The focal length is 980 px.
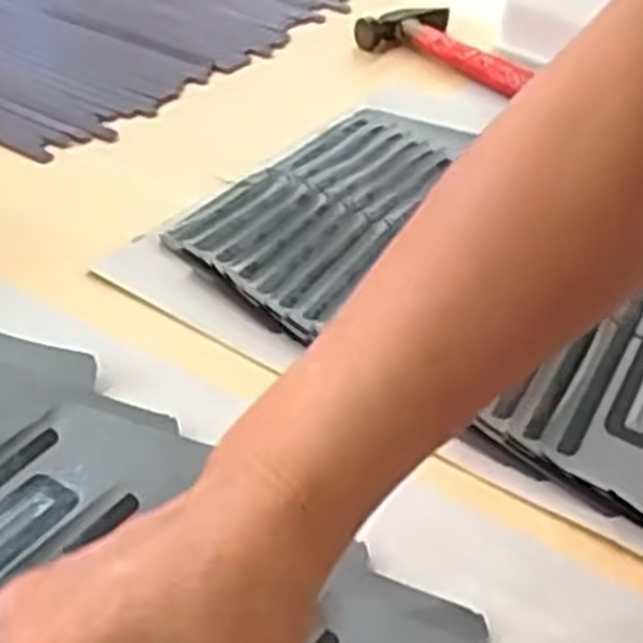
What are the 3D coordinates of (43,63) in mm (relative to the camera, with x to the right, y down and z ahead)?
(-232, -216, 802)

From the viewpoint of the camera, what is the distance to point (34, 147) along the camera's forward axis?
70.0cm

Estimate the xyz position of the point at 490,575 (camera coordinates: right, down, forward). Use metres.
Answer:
(0.074, 0.112, 0.439)

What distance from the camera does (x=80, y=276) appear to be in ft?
1.91

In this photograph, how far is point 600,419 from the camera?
0.52 m

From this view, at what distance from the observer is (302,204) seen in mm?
664

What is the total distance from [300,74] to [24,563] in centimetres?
53.9

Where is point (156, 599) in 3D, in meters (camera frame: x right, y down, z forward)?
(-0.041, 0.069, 0.243)

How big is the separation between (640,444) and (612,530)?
6.2 centimetres

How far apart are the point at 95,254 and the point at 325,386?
1.200ft

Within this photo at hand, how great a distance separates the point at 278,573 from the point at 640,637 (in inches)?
9.13

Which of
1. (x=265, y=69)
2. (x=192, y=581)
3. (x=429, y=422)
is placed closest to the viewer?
(x=192, y=581)

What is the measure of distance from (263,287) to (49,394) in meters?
0.15

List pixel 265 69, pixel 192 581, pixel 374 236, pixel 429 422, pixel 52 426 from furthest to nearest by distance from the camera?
pixel 265 69 → pixel 374 236 → pixel 52 426 → pixel 429 422 → pixel 192 581

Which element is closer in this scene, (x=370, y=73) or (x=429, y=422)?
(x=429, y=422)

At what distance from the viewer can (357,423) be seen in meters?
0.28

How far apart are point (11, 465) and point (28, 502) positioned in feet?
0.09

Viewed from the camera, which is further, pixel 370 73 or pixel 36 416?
pixel 370 73

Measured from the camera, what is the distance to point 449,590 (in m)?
0.43

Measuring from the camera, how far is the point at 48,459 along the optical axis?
1.547ft

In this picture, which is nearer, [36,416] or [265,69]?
[36,416]

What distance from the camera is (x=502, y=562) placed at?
0.45 m

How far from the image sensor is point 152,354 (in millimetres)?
539
